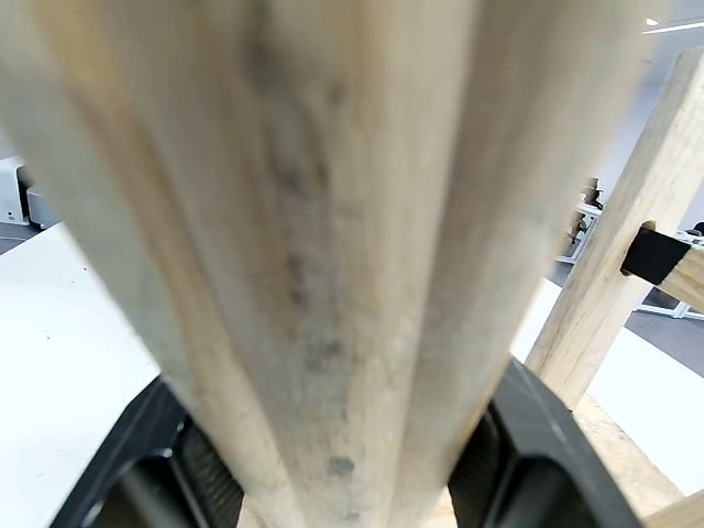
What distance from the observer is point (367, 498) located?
6.5cm

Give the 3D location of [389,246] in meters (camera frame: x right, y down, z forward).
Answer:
(0.005, -0.004, 0.037)

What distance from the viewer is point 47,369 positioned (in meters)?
0.189

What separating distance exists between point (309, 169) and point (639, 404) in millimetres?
360

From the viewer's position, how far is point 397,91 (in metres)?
0.030

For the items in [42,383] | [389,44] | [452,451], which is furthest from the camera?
[42,383]

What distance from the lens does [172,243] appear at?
3.8cm

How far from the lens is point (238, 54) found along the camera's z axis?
2.9 centimetres

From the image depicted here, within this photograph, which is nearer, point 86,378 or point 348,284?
point 348,284

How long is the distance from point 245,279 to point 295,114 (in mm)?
19

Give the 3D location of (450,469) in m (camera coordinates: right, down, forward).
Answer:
(0.020, 0.036, 0.065)

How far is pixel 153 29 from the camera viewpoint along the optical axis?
0.094 ft

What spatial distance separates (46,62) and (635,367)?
1.438 feet

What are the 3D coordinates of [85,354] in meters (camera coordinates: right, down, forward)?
(-0.161, 0.043, 0.205)

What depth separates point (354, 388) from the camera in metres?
0.049

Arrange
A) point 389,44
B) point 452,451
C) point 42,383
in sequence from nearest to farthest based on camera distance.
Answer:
point 389,44, point 452,451, point 42,383

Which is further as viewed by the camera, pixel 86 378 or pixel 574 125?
pixel 86 378

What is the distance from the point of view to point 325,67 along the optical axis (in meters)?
0.029

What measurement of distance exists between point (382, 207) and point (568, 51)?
21 millimetres

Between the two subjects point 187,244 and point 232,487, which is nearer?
point 187,244

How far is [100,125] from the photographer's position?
0.032 meters

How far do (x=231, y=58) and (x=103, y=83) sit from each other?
0.041 feet

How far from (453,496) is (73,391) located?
203mm
